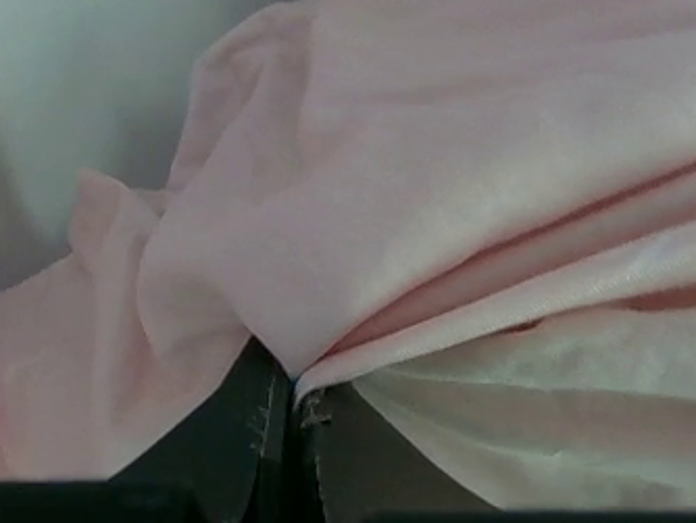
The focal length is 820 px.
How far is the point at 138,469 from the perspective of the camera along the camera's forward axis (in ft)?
0.278

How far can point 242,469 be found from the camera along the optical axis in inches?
3.29

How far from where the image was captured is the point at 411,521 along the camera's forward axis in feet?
0.115

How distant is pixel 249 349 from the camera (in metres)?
0.132

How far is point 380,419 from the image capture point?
101 mm

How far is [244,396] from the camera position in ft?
0.355
